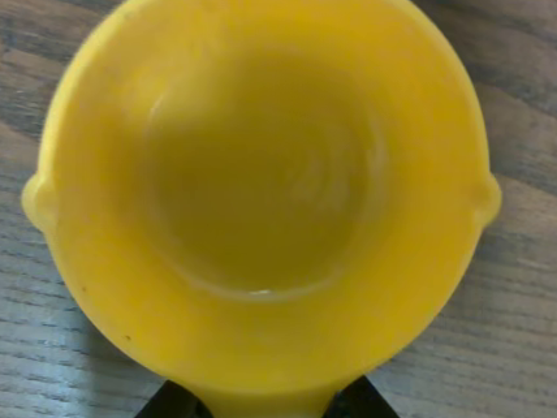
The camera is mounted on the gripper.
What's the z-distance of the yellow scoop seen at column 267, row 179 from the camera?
It's 86 millimeters away.
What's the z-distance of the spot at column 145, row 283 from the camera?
It's 80 millimeters away.
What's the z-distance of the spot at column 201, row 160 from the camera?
It's 84 millimeters away.
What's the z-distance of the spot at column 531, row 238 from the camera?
It's 99 millimeters away.
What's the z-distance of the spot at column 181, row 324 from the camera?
It's 80 millimeters away.
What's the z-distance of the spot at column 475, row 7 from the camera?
It's 90 millimeters away.
